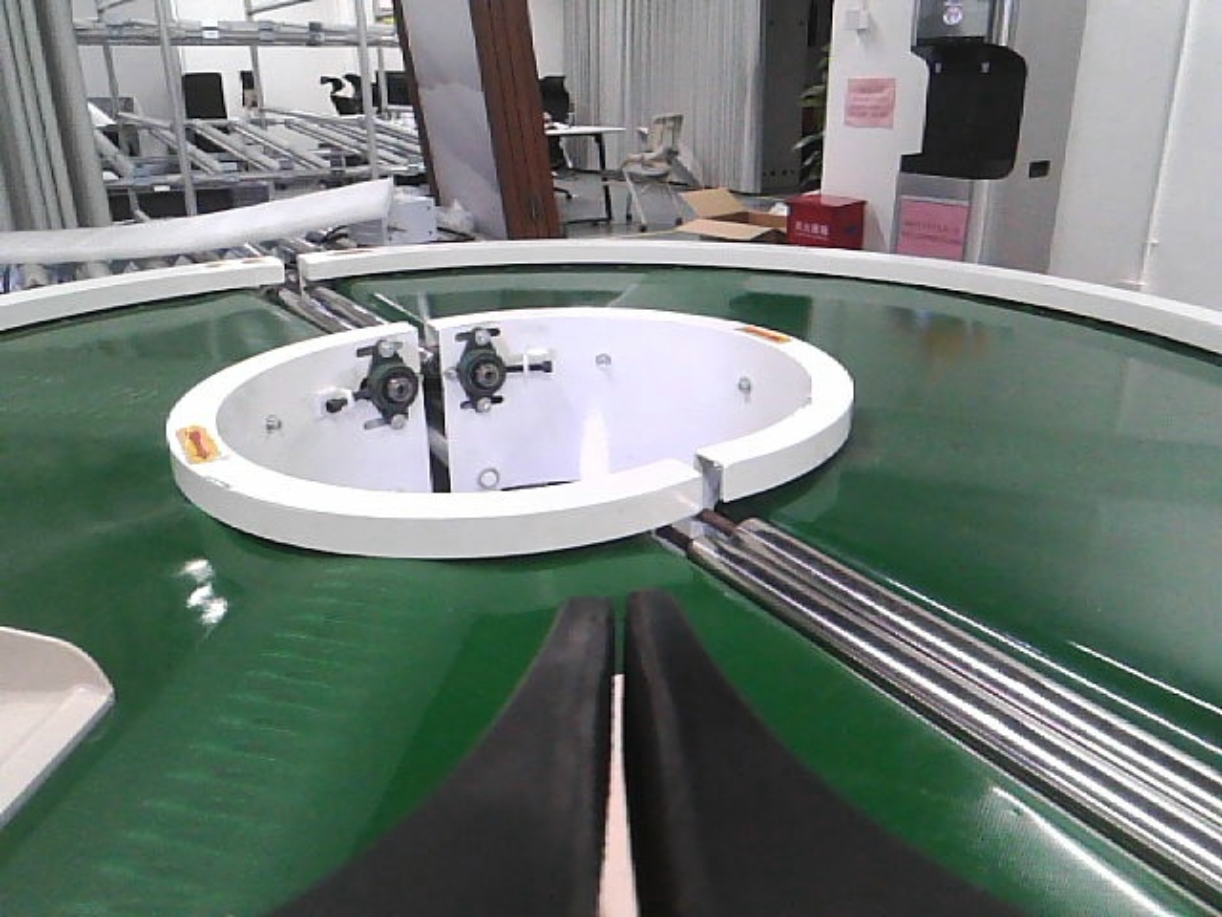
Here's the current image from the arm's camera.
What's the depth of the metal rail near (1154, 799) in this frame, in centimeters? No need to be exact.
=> 45 cm or so.
